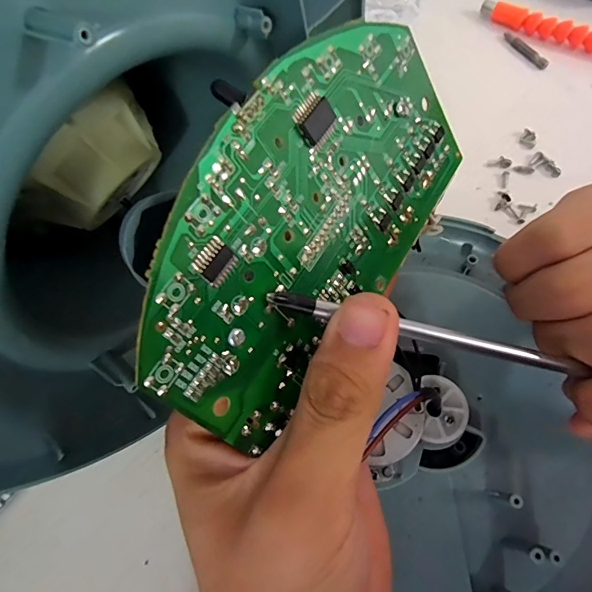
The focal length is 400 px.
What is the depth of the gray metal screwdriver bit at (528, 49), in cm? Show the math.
Opposite edges: (504, 33), (546, 67)
True size ≈ 4.7 cm
Size in the image = √((546 − 504)² + (67 − 33)²) = 54 px
Depth = focal length × true size / size in the image = 400 × 4.7 / 54 = 34.8 cm
